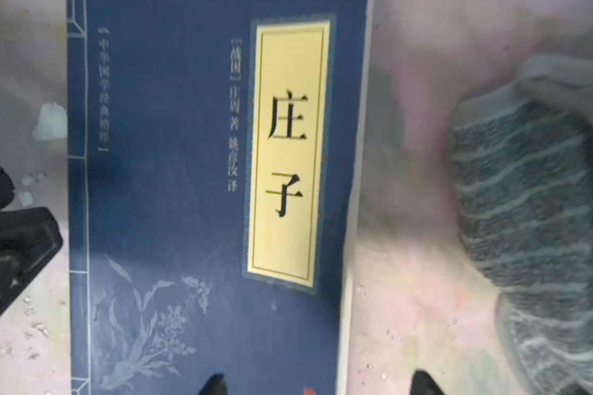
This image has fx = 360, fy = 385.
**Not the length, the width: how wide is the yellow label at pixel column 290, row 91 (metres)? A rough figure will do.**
0.03 m

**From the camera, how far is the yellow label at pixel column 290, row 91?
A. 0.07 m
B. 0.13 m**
B

